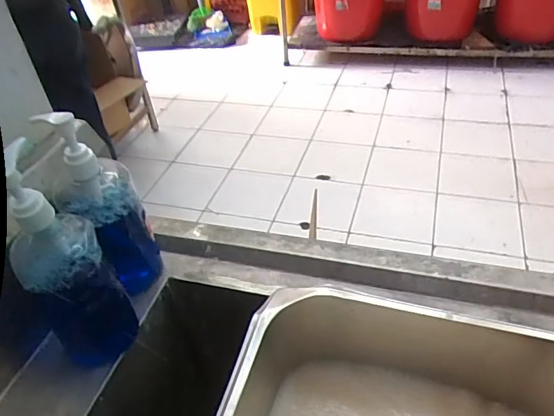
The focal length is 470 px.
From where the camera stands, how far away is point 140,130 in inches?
83.66

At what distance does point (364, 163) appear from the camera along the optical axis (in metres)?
1.932

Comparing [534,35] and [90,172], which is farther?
[534,35]

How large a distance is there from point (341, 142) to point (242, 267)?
1620 mm

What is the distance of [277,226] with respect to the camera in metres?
1.697

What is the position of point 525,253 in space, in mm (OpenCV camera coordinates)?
(818, 149, 1534)

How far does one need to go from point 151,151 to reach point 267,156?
0.580 m

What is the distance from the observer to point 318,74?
2.509 meters

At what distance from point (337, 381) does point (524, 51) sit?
2.391 m

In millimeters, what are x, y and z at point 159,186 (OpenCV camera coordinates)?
(-478, -85, 1892)

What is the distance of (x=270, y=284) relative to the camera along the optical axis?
1.606 feet

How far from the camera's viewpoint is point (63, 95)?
1518 millimetres

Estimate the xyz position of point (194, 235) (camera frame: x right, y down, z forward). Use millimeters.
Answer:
(-94, 32, 532)

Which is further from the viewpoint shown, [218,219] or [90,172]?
[218,219]

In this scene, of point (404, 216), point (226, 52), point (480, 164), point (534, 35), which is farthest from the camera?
point (226, 52)

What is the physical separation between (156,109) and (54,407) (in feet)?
6.692

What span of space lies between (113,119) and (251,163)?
583 mm

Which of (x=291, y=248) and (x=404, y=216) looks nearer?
(x=291, y=248)

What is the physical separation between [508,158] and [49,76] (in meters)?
1.745

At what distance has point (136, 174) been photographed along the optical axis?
1905 millimetres

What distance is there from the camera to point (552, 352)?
0.410 m

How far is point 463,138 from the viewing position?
203.0 centimetres

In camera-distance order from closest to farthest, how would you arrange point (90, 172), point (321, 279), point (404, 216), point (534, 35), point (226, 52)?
point (90, 172) < point (321, 279) < point (404, 216) < point (534, 35) < point (226, 52)
